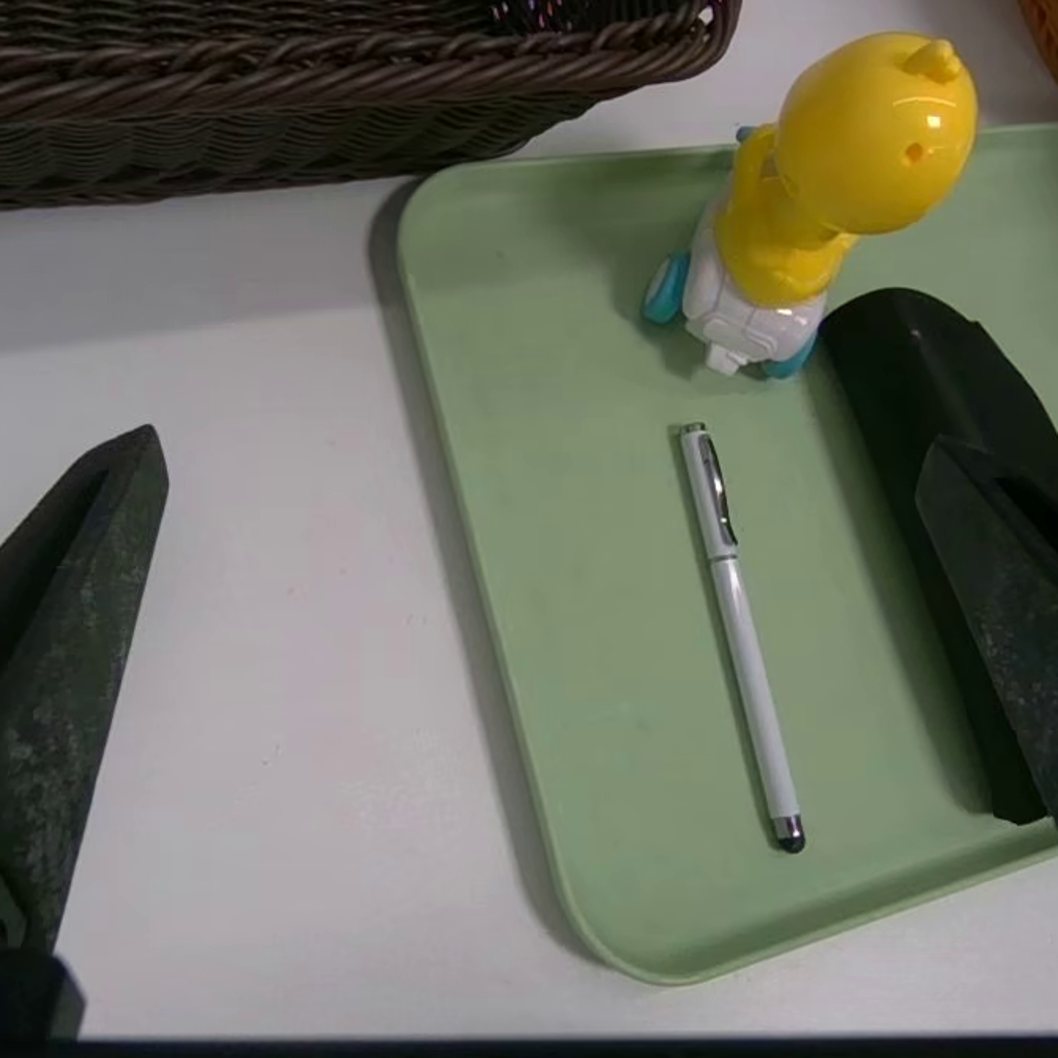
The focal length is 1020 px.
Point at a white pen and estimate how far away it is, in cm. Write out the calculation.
Pixel: (704, 464)
Edge pixels: (693, 425), (791, 852)
Apparent span = √((791 - 693)² + (852 - 425)²) = 438 px
Actual span ≈ 13.8 cm
Depth = focal length · actual span / apparent span = 1020 · 13.8 / 438 = 32.1 cm
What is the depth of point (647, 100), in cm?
39.6
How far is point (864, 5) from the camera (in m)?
0.442
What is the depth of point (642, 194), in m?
0.376
